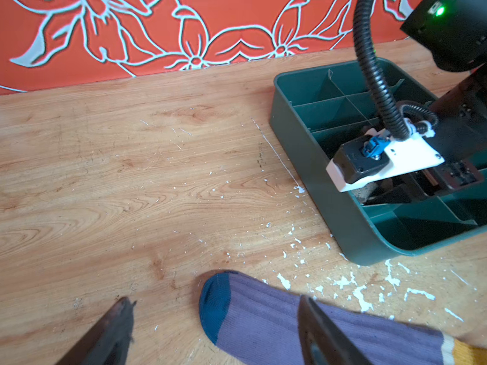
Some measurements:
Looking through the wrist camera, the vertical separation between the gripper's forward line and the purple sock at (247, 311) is 14.7 centimeters down.
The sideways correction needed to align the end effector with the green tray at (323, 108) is 20.0 centimeters to the right.
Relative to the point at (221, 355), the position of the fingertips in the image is higher.
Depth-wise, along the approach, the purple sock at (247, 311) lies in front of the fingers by 9.9 centimeters.
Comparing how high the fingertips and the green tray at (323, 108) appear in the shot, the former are lower.
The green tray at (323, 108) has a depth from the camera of 37.6 centimeters.
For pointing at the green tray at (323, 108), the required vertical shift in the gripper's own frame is up.
